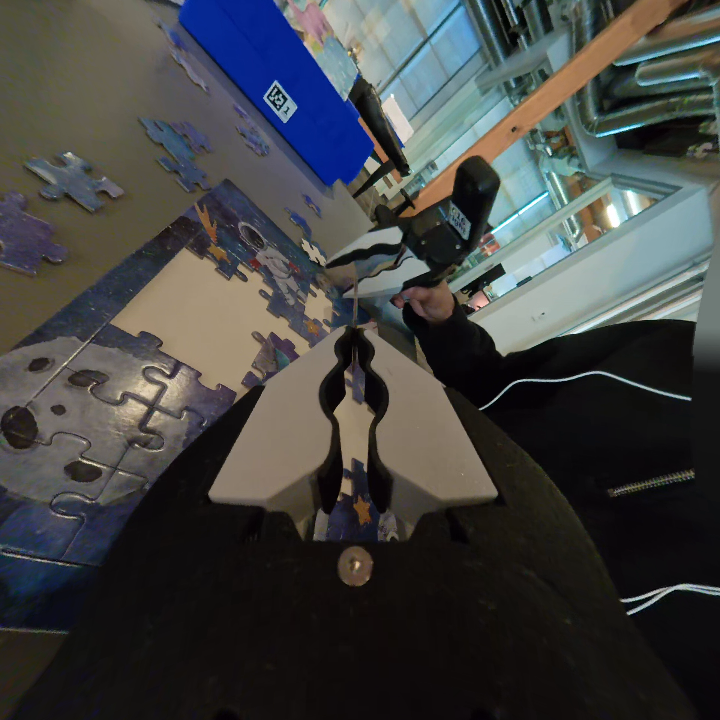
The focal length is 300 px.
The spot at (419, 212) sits 2655 mm from the camera.
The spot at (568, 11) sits 2786 mm from the camera.
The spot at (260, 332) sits 203 mm from the camera.
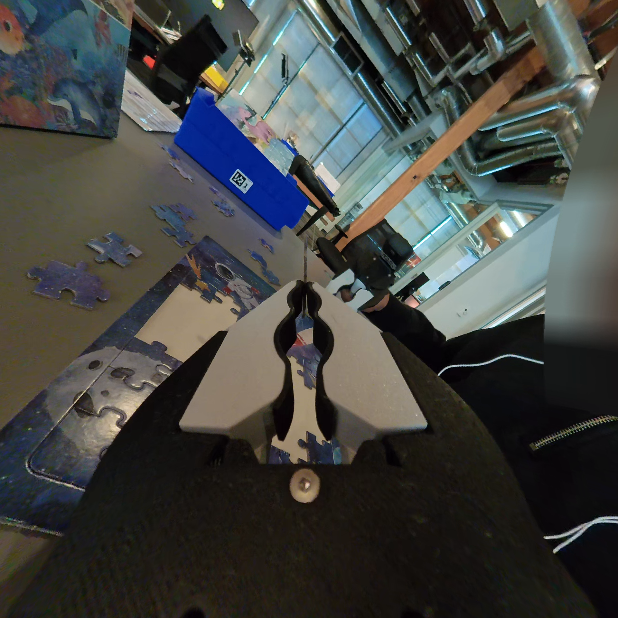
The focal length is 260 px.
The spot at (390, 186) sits 2779 mm from the camera.
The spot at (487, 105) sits 2417 mm from the camera.
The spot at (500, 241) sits 4086 mm from the camera.
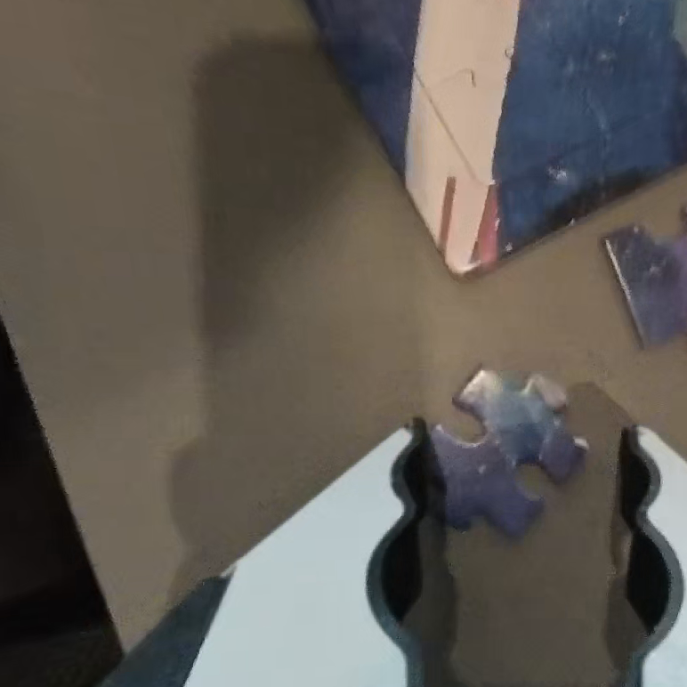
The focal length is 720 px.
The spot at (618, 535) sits 145 mm from the camera.
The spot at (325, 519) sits 104 mm from the camera.
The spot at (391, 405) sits 163 mm from the camera.
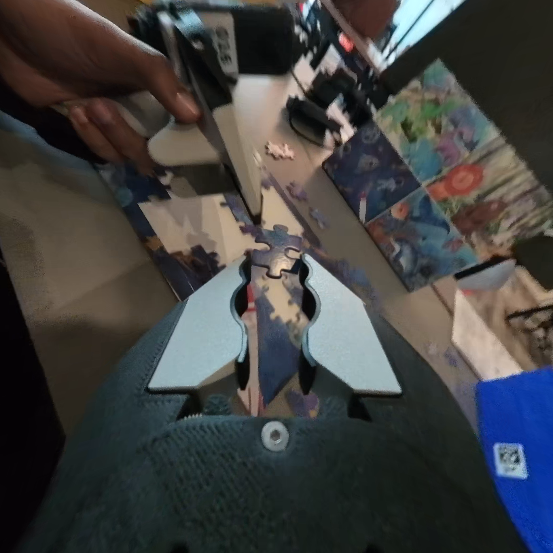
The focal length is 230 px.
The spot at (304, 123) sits 495 mm from the camera.
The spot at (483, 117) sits 342 mm from the camera.
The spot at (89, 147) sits 168 mm from the camera.
